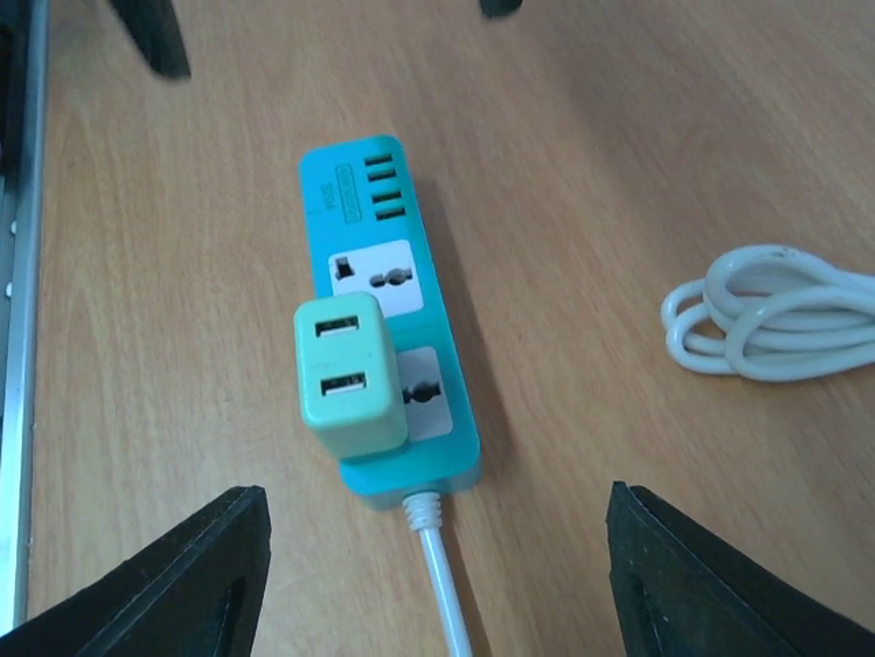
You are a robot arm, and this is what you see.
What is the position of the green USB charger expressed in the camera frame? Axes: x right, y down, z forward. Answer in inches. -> (-0.9, 0.8, 5.7)
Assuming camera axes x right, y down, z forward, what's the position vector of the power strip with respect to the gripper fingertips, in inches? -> (-1.1, -2.8, 5.1)
